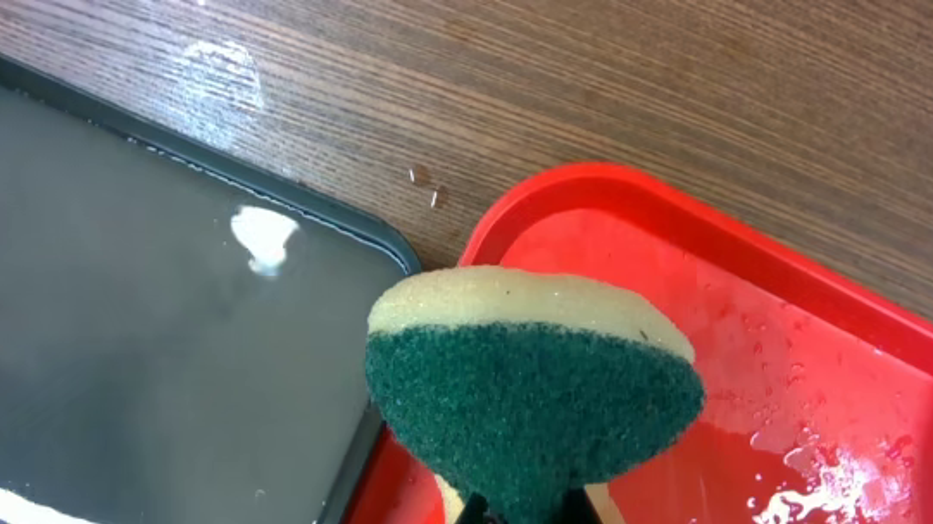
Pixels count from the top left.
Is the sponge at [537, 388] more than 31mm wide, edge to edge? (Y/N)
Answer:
Y
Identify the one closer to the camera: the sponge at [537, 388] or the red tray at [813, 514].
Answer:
the sponge
